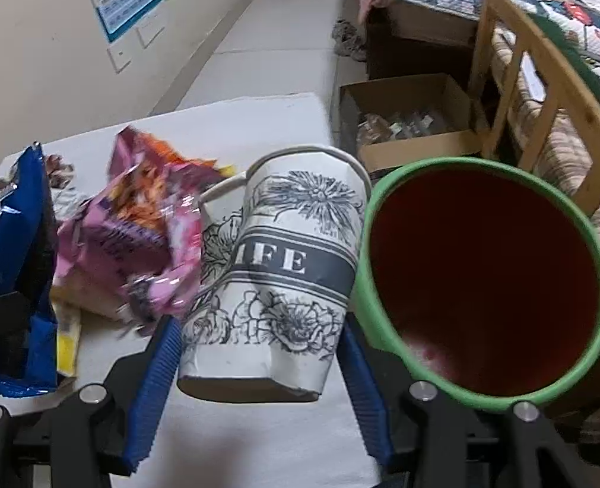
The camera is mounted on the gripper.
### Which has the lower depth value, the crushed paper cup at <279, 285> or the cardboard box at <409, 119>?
the crushed paper cup

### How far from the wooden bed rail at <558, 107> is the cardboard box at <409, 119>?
approximately 504 millimetres

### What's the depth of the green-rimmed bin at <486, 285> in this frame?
approximately 418 millimetres

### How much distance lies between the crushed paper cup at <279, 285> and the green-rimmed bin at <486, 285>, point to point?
approximately 399 millimetres

